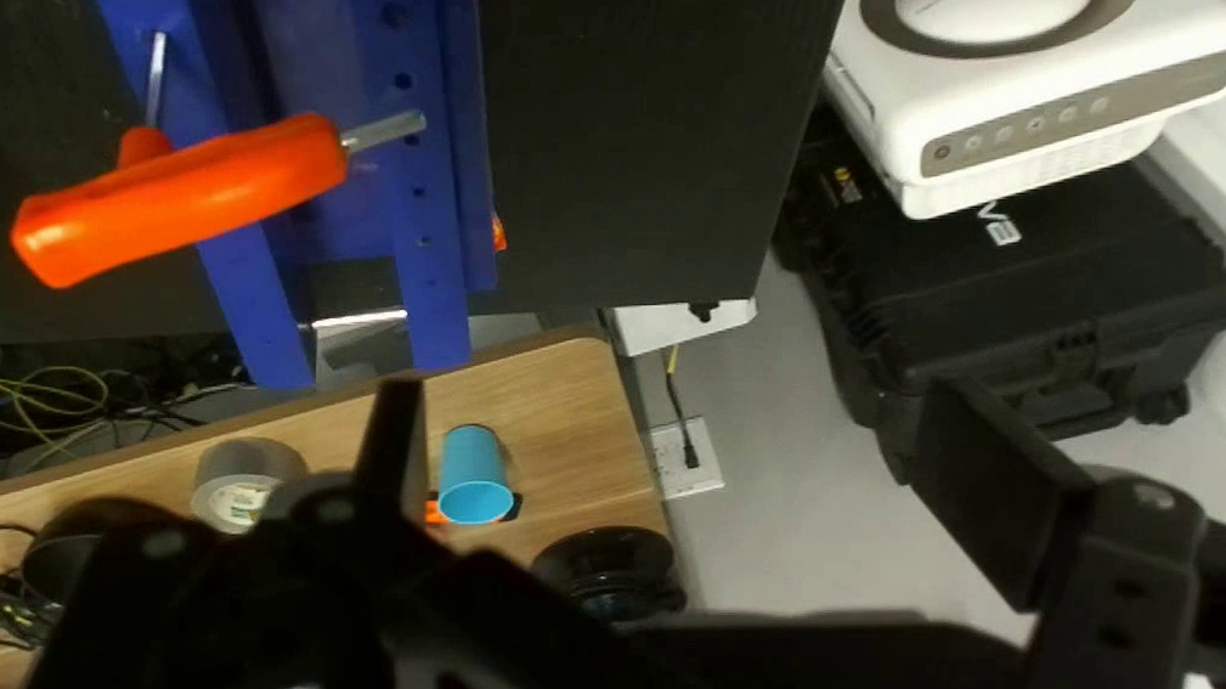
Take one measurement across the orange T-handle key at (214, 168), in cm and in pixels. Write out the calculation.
Physical span ≈ 7.4 cm
Edges: (10, 240), (335, 126)
Span in pixels = √((335 - 10)² + (240 - 126)²) = 344 px
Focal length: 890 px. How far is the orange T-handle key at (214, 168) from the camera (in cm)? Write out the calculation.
Distance from the camera = focal length · physical span / span in pixels = 890 · 7.4 / 344 = 19.1 cm
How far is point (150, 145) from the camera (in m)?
0.215
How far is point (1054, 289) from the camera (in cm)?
112.9
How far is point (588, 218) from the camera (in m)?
0.429
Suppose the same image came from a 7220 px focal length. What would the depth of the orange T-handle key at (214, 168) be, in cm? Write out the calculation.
Distance from the camera = focal length · physical span / span in pixels = 7220 · 7.4 / 344 = 155.3 cm
